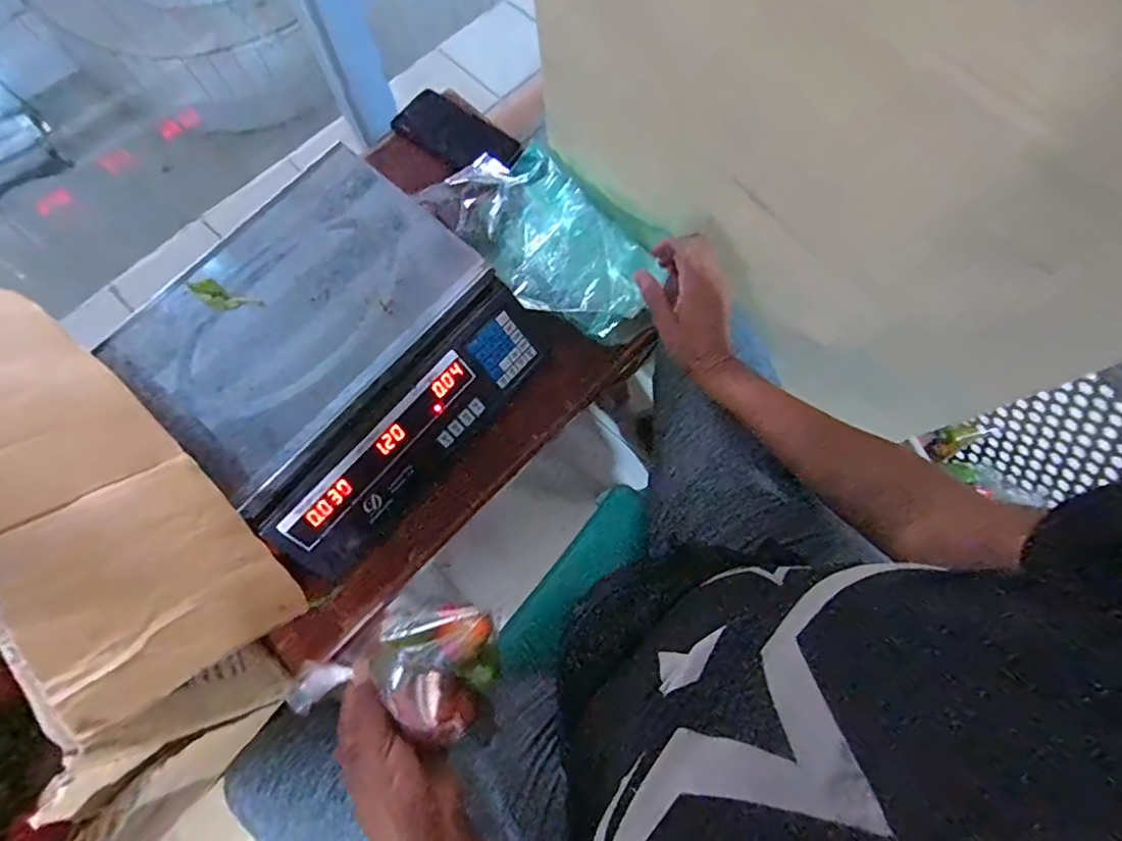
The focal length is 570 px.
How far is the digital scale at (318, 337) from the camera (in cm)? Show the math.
Edge pixels: (214, 484), (476, 250)
Actual size ≈ 36.0 cm
Size in pixels = √((476 - 214)² + (484 - 250)²) = 351 px
Distance from the camera = focal length × actual size / size in pixels = 570 × 36.0 / 351 = 58.5 cm
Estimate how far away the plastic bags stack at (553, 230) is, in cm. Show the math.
Edge pixels: (464, 167), (638, 333)
Actual size ≈ 27.8 cm
Size in pixels = √((638 - 464)² + (333 - 167)²) = 240 px
Distance from the camera = focal length × actual size / size in pixels = 570 × 27.8 / 240 = 66.0 cm
